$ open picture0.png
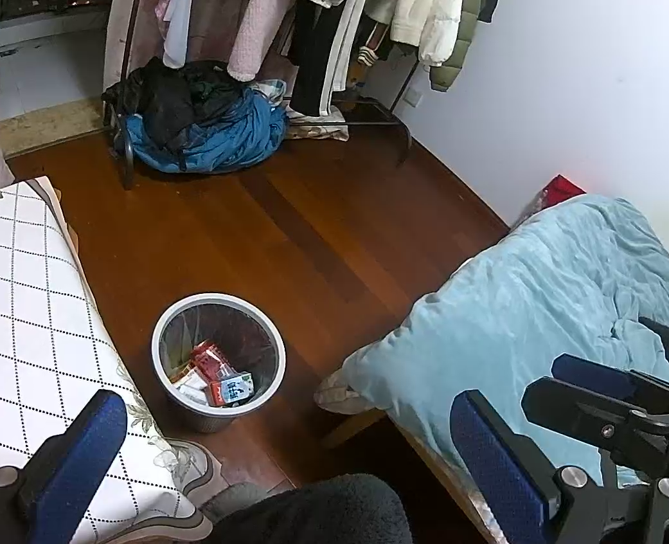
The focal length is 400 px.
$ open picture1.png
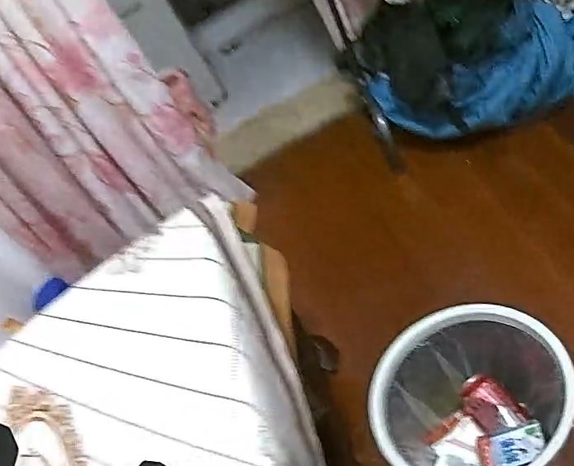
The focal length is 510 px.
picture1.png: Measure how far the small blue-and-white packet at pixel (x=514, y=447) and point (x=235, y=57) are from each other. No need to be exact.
217 cm
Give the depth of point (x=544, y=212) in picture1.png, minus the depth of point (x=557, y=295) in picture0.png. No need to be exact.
27 cm
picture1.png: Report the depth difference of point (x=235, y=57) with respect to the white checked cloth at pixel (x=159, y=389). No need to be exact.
179 cm
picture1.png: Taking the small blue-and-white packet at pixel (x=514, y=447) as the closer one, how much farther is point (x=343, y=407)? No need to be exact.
35 cm
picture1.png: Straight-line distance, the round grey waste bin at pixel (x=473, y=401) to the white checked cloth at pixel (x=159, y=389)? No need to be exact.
42 cm
